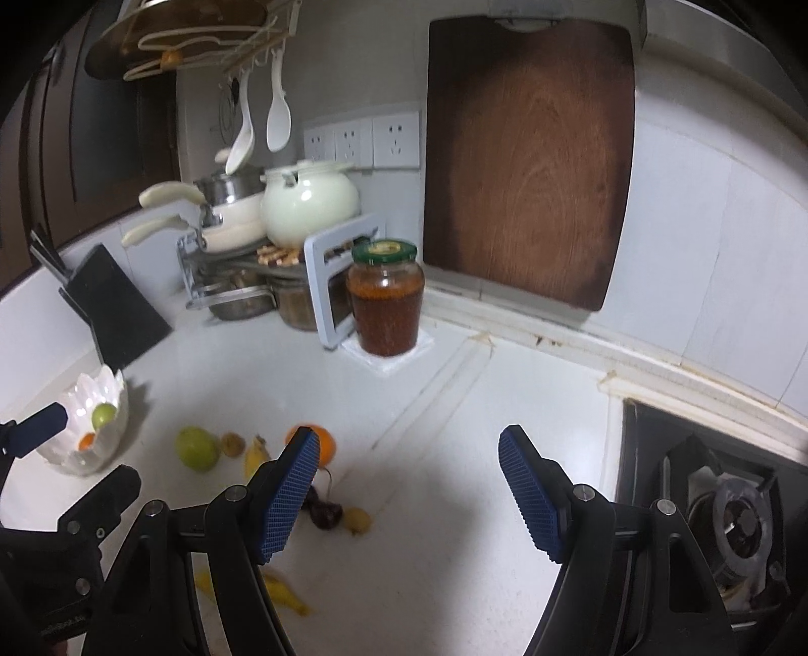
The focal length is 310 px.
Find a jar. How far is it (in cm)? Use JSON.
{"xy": [385, 276], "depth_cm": 36.6}
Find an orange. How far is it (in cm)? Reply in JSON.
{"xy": [329, 442], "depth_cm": 27.9}
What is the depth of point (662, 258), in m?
0.287
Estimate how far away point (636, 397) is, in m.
0.346
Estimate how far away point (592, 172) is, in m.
0.268
